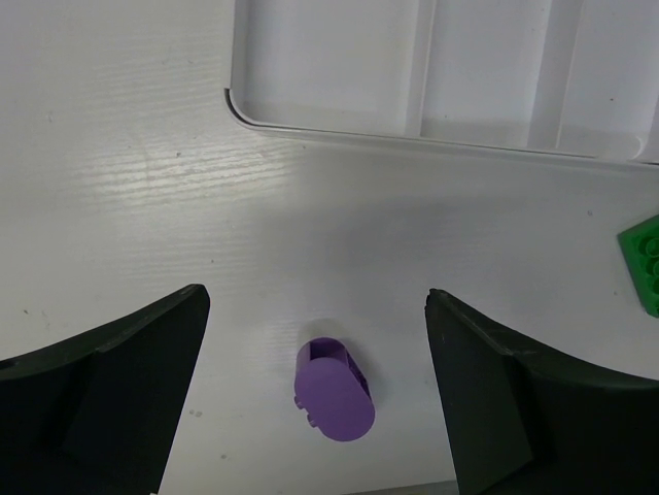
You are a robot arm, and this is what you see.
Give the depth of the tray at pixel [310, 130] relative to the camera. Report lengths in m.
0.247 metres, roughly.
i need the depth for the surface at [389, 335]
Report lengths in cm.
Depth: 28.0 centimetres.
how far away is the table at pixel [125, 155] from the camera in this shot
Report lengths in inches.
Close to 9.7 inches.
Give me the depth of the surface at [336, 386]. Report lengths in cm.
Roughly 25.0 centimetres from the viewpoint.
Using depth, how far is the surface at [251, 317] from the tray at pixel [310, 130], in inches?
About 5.0 inches, straight-line.
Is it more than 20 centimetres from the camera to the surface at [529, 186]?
Yep
